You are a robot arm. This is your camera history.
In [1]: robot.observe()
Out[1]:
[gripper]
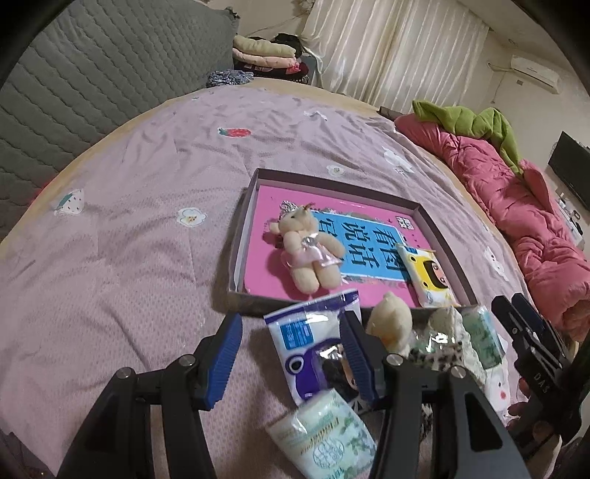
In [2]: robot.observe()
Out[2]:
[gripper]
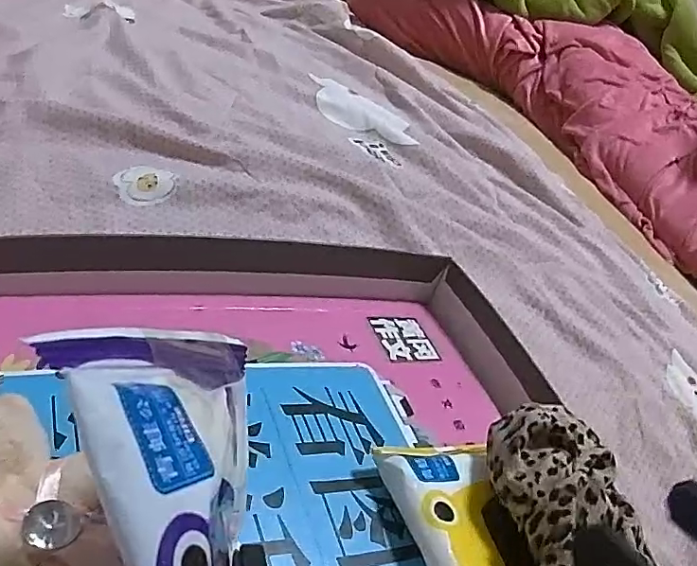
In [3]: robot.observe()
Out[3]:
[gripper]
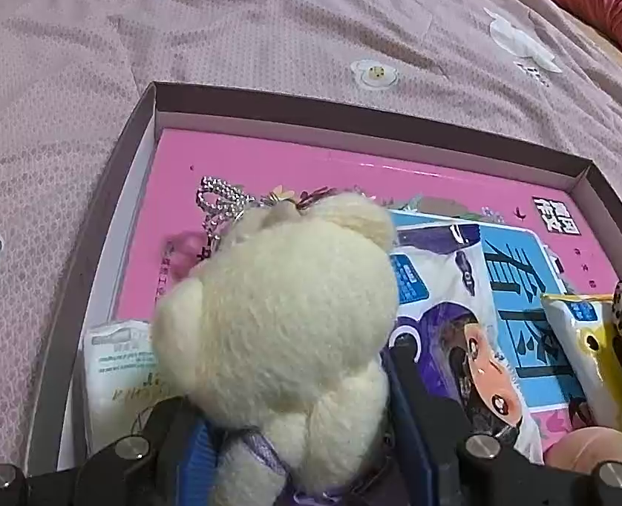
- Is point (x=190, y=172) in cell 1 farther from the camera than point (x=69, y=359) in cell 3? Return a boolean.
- true
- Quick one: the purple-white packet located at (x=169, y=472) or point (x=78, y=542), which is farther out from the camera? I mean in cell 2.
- point (x=78, y=542)
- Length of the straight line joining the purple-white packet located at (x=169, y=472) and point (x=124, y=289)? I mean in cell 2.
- about 18.8 centimeters
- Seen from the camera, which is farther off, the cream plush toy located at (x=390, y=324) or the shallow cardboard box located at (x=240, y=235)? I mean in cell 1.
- the shallow cardboard box
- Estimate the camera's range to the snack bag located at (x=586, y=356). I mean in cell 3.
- about 18.2 centimeters
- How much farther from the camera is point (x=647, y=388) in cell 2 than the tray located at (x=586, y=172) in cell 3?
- 7.5 centimeters
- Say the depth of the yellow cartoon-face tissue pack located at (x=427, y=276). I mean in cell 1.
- about 25.8 centimeters
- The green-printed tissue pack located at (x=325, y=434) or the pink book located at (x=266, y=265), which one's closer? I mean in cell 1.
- the green-printed tissue pack
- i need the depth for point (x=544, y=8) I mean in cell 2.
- about 91.4 centimeters
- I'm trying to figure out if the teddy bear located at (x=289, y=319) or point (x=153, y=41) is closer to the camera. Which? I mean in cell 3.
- the teddy bear located at (x=289, y=319)
